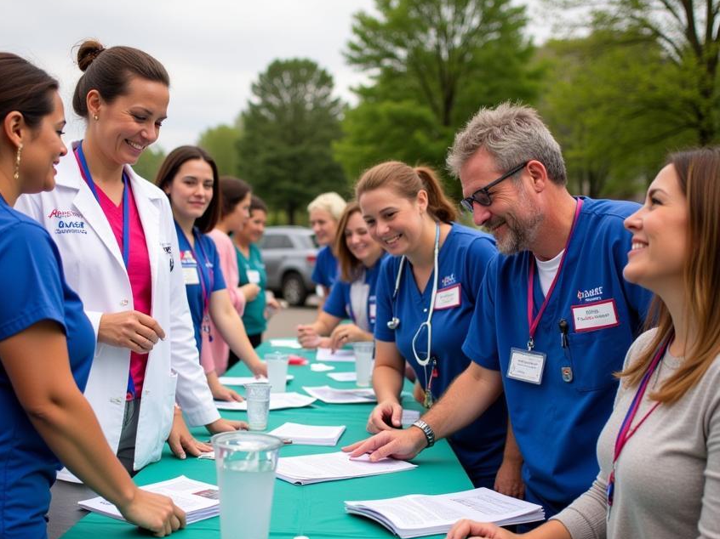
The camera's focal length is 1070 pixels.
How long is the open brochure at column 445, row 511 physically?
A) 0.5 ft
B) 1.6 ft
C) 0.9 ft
C
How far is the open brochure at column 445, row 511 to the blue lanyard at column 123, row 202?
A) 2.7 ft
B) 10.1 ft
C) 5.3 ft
A
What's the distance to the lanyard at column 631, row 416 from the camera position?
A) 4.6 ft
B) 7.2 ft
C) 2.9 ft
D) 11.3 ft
A
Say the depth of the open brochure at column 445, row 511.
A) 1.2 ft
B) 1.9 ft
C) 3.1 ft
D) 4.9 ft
D
